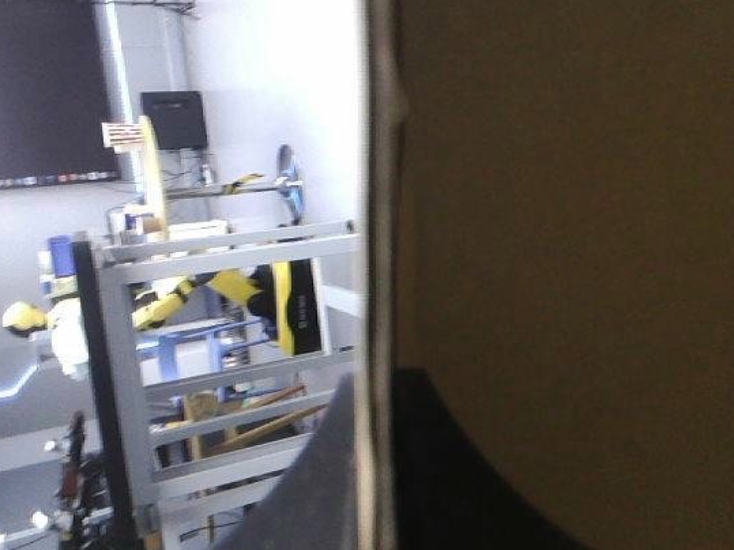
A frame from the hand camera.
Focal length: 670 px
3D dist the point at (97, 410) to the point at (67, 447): 37.1 inches
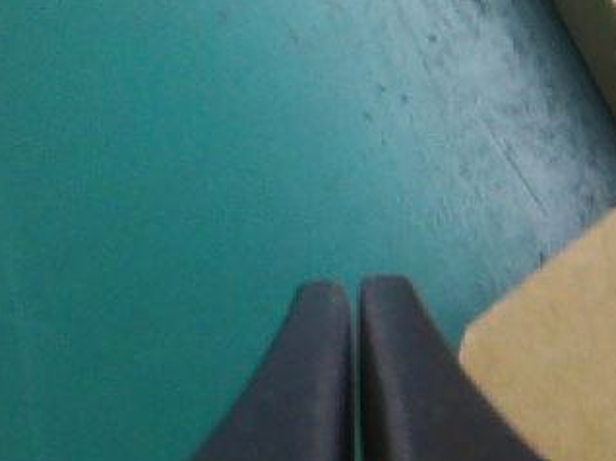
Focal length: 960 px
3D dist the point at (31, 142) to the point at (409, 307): 13.2 inches
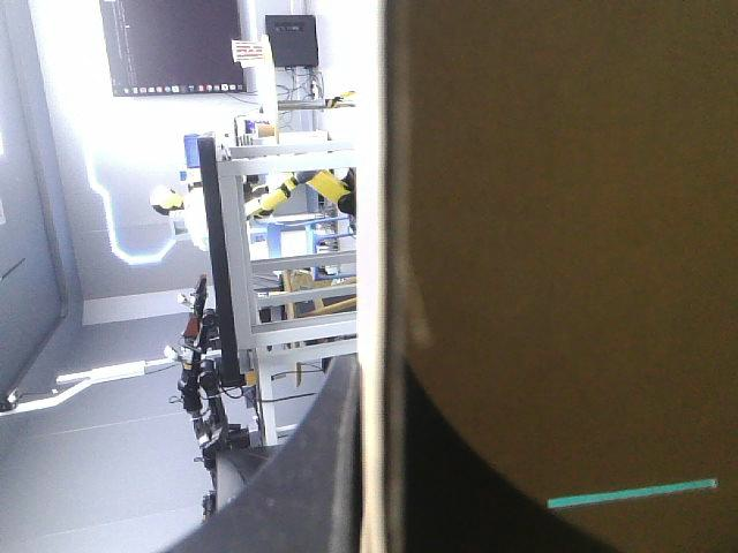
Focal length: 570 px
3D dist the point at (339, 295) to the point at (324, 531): 116.0 inches
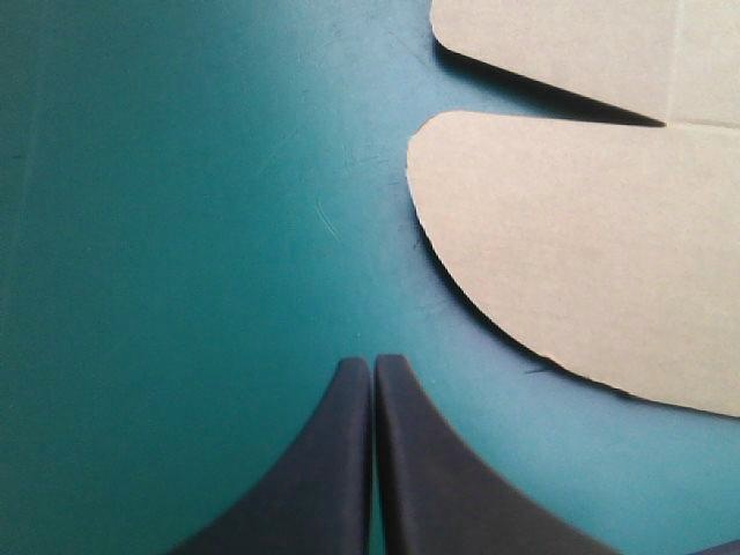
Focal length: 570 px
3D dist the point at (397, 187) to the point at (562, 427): 4.1 inches
